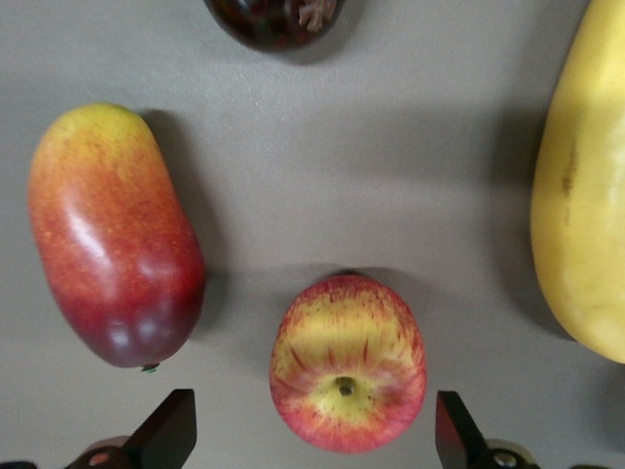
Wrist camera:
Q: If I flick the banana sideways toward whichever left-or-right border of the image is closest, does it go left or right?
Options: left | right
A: right
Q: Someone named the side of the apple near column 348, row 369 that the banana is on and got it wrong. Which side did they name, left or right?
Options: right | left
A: left
